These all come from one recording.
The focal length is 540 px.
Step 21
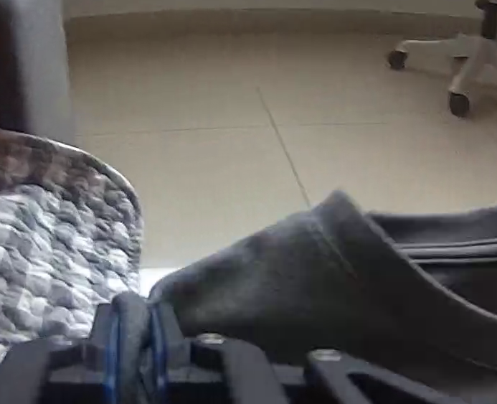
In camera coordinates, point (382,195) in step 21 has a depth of 104 cm.
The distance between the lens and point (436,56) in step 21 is 158 cm.
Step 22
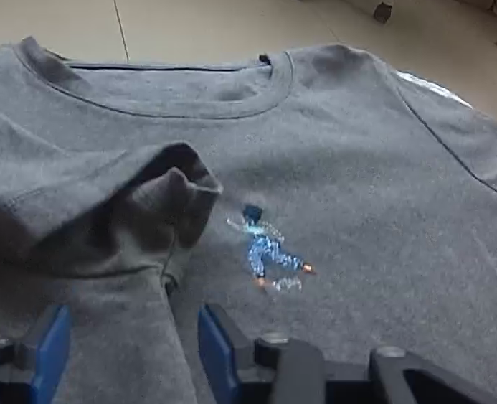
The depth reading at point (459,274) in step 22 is 28 cm.
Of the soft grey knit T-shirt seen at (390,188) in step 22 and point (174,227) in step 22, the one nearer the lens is point (174,227) in step 22.
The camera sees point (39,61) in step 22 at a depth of 29 cm.
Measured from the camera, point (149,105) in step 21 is 132 cm away.
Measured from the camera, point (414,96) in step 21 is 144 cm away.
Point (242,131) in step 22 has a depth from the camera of 30 cm.
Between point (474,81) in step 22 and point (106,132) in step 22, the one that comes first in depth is point (106,132) in step 22.
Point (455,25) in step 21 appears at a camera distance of 191 cm.
